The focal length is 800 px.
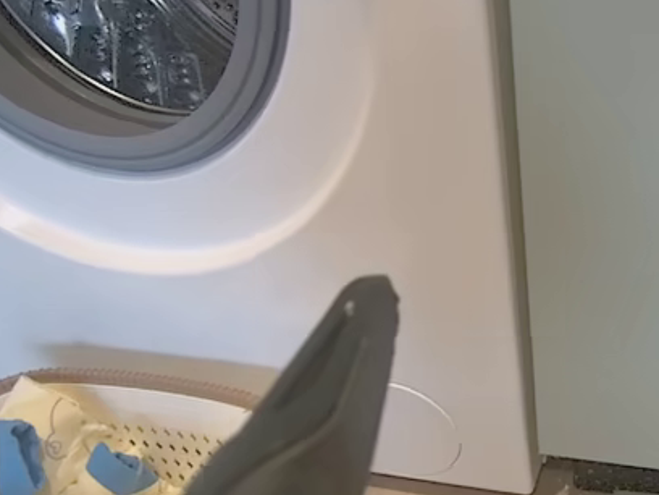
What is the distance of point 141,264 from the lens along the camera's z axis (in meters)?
0.687

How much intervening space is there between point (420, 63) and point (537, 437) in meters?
0.317

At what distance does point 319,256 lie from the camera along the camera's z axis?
0.595 meters

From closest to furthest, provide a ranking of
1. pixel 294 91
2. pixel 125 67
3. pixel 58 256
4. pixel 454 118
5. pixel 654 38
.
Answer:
1. pixel 654 38
2. pixel 454 118
3. pixel 294 91
4. pixel 125 67
5. pixel 58 256

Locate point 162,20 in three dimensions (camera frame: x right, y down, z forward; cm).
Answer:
(-11.7, -16.4, 61.3)

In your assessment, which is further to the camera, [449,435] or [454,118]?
[449,435]

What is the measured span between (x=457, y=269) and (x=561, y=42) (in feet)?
0.605

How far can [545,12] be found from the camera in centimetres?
41.9

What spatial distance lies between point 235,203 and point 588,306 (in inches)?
10.62

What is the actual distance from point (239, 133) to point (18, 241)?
23.6 centimetres

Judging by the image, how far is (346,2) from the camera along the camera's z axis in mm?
488

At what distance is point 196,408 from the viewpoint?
697 mm

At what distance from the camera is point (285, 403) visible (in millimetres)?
87

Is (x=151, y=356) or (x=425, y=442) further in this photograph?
(x=151, y=356)

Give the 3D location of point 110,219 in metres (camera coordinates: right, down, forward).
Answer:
(-0.165, -0.023, 0.690)

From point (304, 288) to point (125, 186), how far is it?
0.160 meters

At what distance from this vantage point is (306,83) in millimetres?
536

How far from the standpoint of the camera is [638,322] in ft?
1.682

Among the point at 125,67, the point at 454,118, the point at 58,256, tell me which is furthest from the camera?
the point at 58,256

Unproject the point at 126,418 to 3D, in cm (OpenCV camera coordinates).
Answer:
(-15.9, 13.9, 73.1)

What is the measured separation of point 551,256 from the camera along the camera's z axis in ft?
1.675

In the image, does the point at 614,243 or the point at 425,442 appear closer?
the point at 614,243

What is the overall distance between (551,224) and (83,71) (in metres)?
0.386
